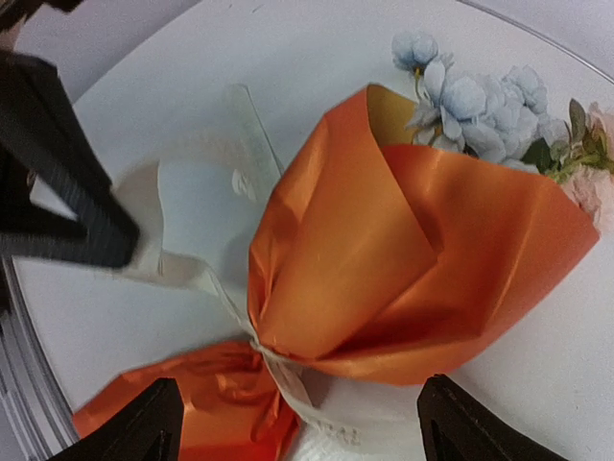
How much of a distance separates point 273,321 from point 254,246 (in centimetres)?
5.5

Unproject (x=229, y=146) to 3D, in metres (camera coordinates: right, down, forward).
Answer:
(-0.071, -0.085, 0.320)

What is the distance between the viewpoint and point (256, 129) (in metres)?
0.323

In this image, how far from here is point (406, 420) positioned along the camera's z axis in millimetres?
194

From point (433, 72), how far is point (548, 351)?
22.0cm

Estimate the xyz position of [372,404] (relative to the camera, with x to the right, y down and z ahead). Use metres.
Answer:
(0.050, 0.120, 0.204)

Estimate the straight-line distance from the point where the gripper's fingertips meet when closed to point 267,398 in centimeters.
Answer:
9.3

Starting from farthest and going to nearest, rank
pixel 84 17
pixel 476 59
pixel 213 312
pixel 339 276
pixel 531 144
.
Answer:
pixel 84 17 > pixel 476 59 > pixel 213 312 > pixel 531 144 > pixel 339 276

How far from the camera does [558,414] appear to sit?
6.56 inches

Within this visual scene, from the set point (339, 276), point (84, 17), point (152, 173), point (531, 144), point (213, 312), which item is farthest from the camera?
point (84, 17)

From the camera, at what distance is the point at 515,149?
0.181 meters

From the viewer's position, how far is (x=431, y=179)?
160 mm

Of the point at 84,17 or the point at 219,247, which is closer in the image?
the point at 219,247

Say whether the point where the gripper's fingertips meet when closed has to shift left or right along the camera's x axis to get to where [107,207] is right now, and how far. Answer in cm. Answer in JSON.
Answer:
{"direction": "left", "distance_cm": 6.0}

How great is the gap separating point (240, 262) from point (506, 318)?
199 millimetres

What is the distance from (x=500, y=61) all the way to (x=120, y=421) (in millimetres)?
449

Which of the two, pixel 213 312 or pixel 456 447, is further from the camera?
pixel 213 312

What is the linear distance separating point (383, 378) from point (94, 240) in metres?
0.143

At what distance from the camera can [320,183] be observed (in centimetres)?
16.0

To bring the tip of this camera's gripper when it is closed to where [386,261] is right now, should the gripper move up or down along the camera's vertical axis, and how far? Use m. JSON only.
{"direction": "up", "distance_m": 0.038}

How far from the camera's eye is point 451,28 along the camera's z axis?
1.133 ft

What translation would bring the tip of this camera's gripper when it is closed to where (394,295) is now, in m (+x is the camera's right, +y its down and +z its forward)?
(0.040, -0.023, 0.048)

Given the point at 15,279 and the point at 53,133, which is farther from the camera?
the point at 15,279

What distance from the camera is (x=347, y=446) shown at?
0.151 meters

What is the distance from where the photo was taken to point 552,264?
0.133 metres

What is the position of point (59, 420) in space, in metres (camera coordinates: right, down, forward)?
(-0.235, 0.184, 0.226)

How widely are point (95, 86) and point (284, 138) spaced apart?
38.9 centimetres
